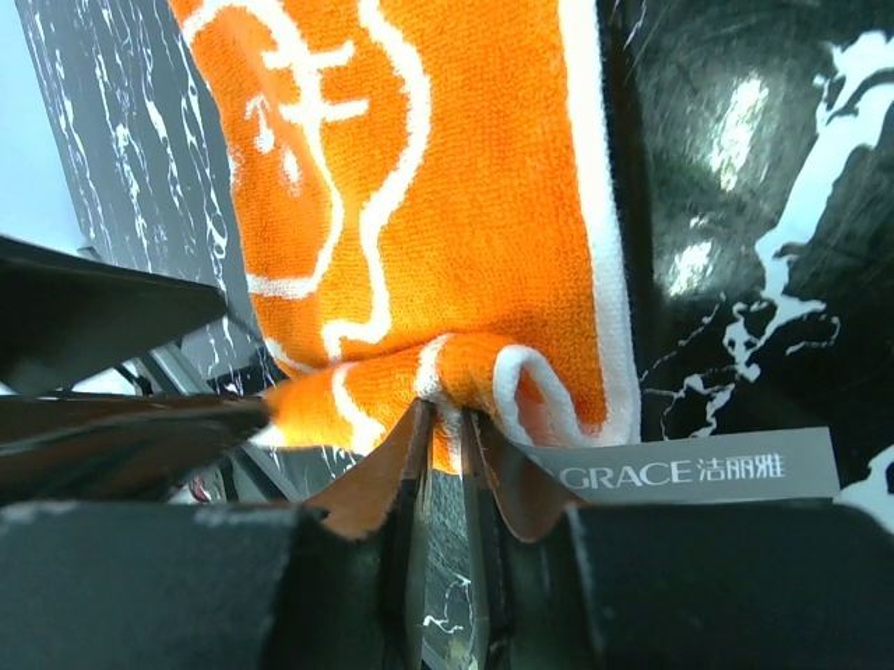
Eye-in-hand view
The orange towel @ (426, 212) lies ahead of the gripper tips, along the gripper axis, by 23 mm.
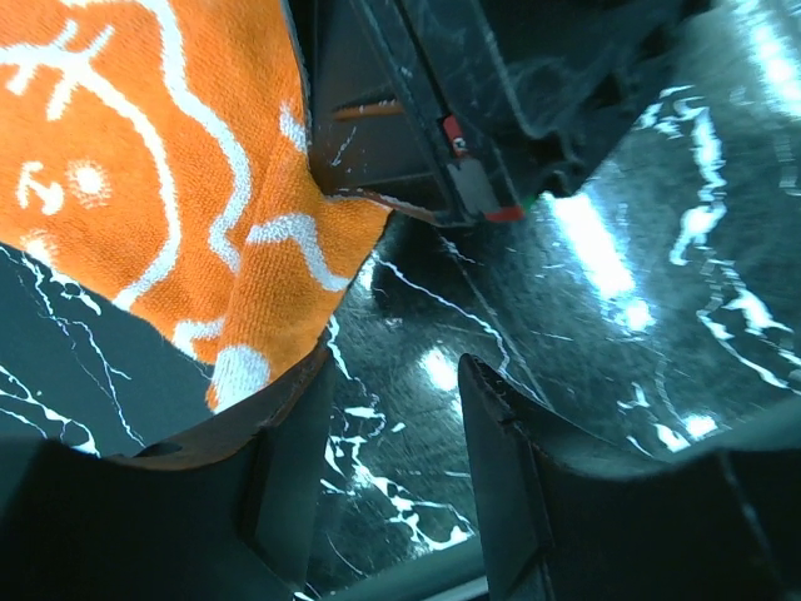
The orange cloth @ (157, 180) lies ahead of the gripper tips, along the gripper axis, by 53 mm.
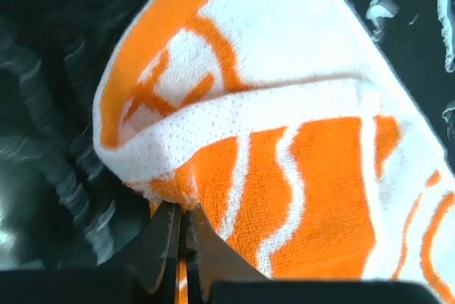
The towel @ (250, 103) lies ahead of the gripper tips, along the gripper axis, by 31 mm.
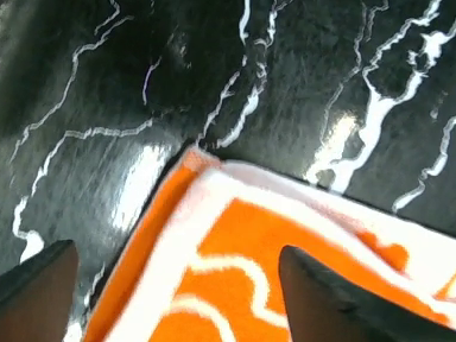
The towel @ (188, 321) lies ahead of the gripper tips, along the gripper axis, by 9 mm.
